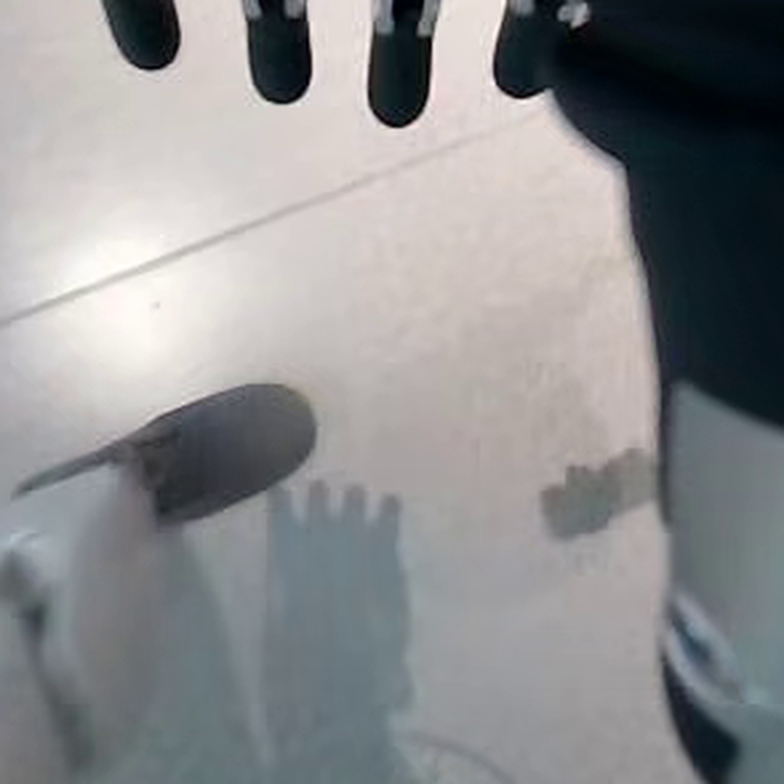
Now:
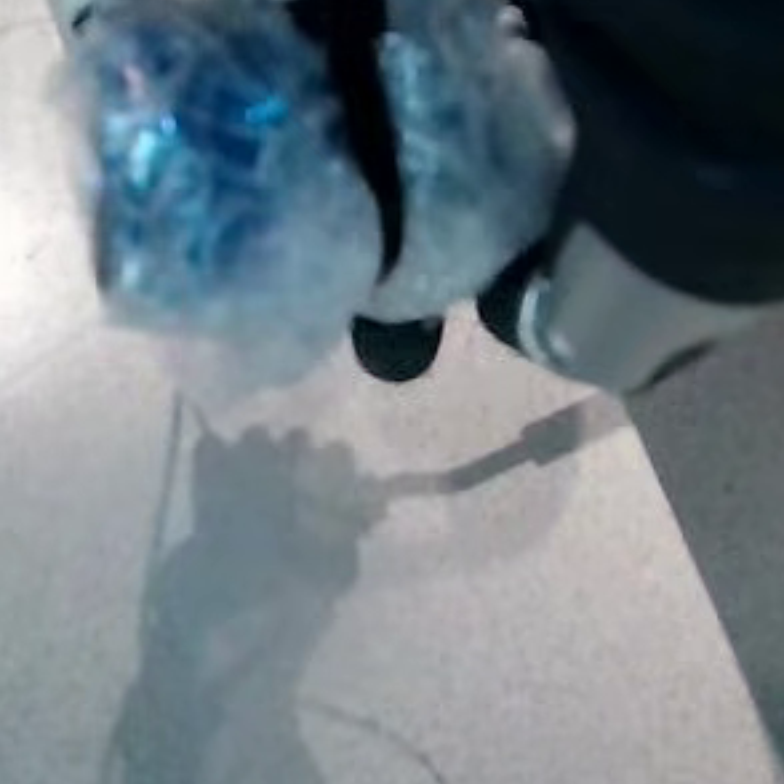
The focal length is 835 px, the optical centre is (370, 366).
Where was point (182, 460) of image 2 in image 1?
[522, 472]
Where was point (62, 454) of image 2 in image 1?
[444, 470]
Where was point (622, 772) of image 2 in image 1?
out of view
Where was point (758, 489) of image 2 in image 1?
out of view
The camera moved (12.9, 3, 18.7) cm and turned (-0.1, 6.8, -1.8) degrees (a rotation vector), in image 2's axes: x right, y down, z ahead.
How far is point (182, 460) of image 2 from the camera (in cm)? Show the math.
Match in image 1: (522, 472)
Lens distortion: small
Corrected for the turn = (522, 472) rotated by (0.1, -6.8, 1.8) degrees = (418, 472)
Disparity in x = 418 - 182 = 236 px
Pixels from centre = 418 - 370 = 48 px
Depth = (focal length * move right - pixels from centre * move ahead) / disparity = (835 * 12.9 - 48 * 18.7) / 236 = (10771.5 - 897.6) / 236 = 9873.9 / 236 = 41.8 cm
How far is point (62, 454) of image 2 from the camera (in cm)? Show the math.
Match in image 1: (444, 470)
Lens distortion: small
Corrected for the turn = (444, 470) rotated by (0.1, -6.8, 1.8) degrees = (341, 469)
Disparity in x = 341 - 62 = 279 px
Pixels from centre = 341 - 370 = -29 px
Depth = (focal length * move right - pixels from centre * move ahead) / disparity = (835 * 12.9 - (-29) * 18.7) / 279 = (10771.5 - (-542.3)) / 279 = 11313.8 / 279 = 40.6 cm
